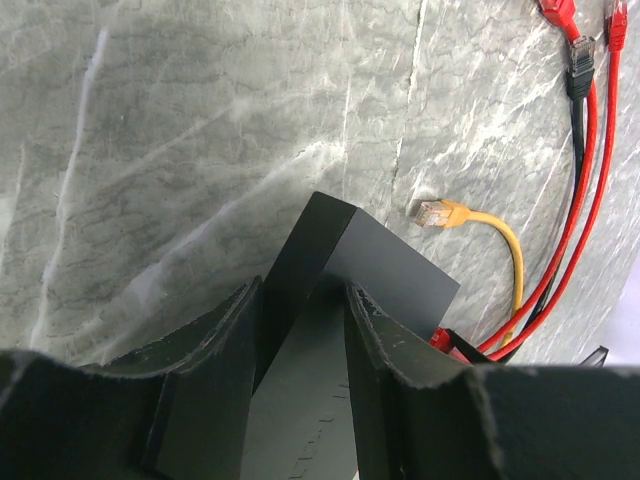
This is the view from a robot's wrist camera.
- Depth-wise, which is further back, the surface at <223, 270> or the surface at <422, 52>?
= surface at <422, 52>
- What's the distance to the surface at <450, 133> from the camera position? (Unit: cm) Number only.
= 20.0
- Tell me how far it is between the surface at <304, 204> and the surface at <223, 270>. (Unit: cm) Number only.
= 4.1
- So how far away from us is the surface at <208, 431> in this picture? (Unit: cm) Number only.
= 7.7
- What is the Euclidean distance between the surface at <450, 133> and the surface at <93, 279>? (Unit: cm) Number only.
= 17.3
